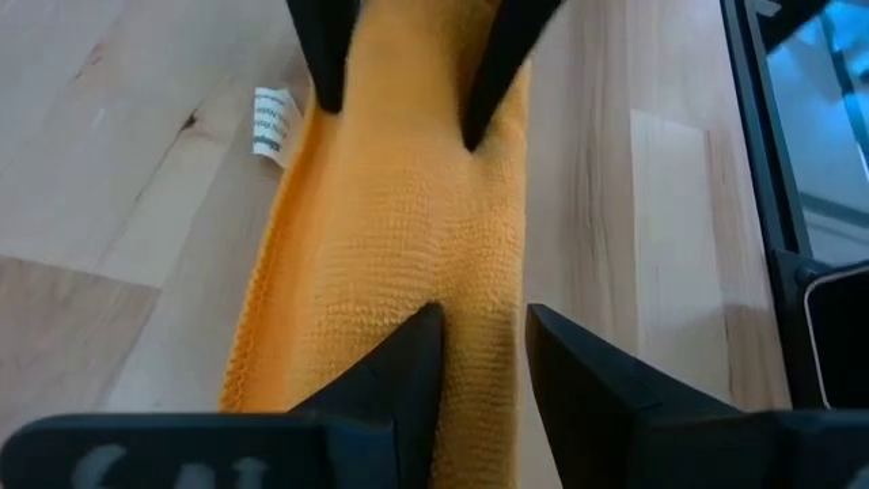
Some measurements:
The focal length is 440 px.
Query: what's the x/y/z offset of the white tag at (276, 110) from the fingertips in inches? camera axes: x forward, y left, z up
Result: (0.2, 2.1, 2.2)
